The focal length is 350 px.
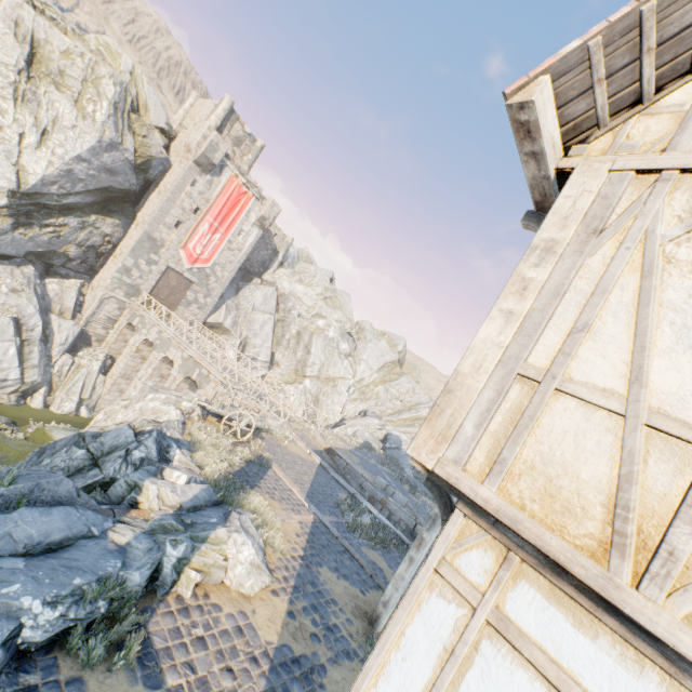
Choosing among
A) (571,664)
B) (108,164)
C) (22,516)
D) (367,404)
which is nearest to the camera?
(571,664)

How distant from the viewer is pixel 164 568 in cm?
536

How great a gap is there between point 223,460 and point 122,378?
20529 millimetres

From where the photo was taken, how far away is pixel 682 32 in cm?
269

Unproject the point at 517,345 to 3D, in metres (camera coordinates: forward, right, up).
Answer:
(2.71, 1.34, 0.00)

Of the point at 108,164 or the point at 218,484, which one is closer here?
the point at 218,484

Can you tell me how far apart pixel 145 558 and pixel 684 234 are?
730 cm

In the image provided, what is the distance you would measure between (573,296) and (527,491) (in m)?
1.49

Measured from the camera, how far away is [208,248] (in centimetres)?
3072

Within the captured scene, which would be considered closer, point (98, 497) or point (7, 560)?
point (7, 560)

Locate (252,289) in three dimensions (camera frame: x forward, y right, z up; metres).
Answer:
(38.31, -10.36, 6.29)

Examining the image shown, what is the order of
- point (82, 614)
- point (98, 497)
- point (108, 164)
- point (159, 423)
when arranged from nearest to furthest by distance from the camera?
point (82, 614) < point (98, 497) < point (159, 423) < point (108, 164)

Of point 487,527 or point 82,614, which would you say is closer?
point 487,527

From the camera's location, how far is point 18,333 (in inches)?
837

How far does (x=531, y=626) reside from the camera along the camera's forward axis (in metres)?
2.16

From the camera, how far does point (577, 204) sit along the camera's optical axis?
9.71 ft

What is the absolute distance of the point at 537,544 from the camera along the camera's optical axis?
6.93 ft

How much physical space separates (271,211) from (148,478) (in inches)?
1222

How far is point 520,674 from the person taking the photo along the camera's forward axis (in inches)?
82.4

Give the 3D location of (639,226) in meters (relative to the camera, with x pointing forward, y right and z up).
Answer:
(2.56, 2.17, 0.88)

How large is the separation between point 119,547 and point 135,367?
82.2ft

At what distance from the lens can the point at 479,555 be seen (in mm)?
2473

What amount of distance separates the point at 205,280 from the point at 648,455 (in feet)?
112
